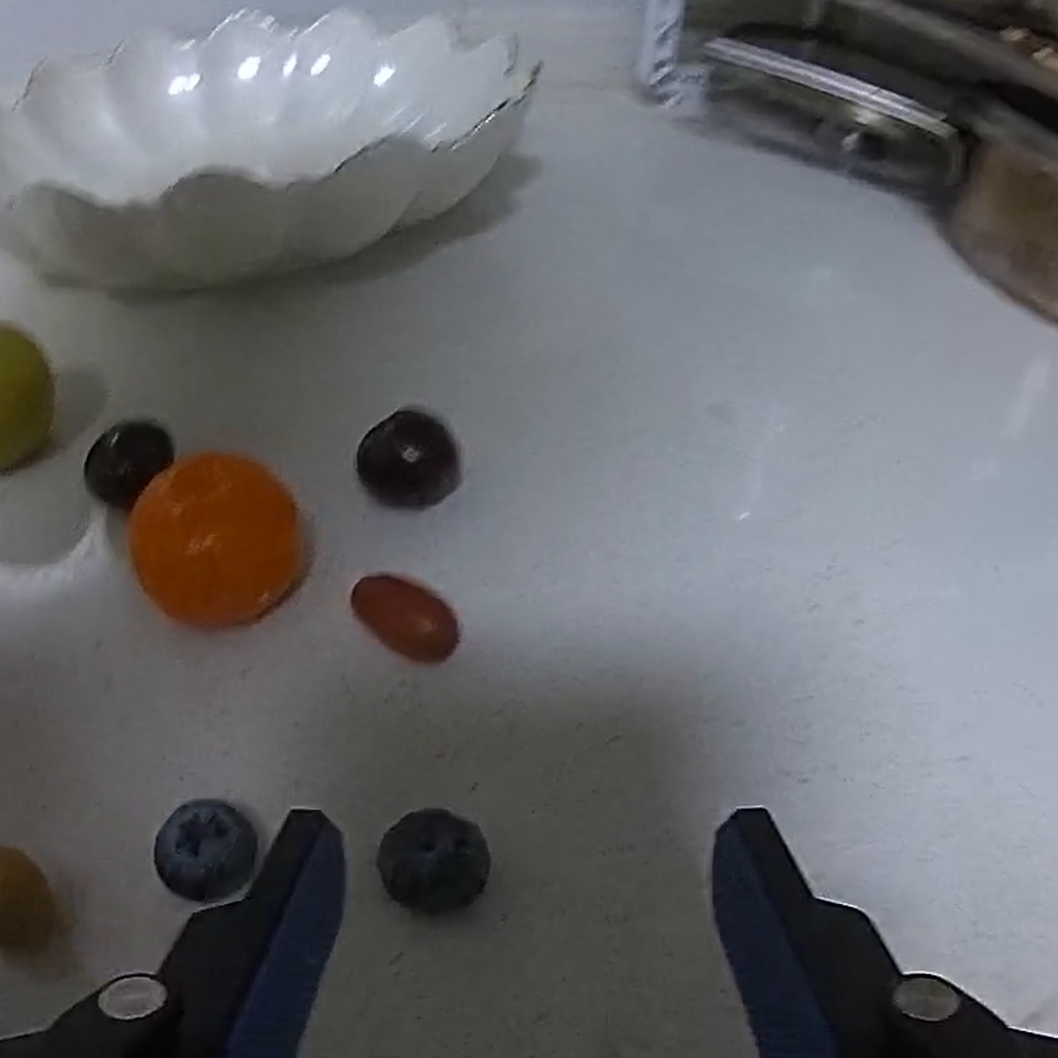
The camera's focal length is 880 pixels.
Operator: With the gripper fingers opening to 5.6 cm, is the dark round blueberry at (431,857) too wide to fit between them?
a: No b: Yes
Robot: a
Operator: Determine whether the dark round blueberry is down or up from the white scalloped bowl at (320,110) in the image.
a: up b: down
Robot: b
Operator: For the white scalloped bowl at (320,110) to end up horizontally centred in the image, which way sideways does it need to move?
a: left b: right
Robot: b
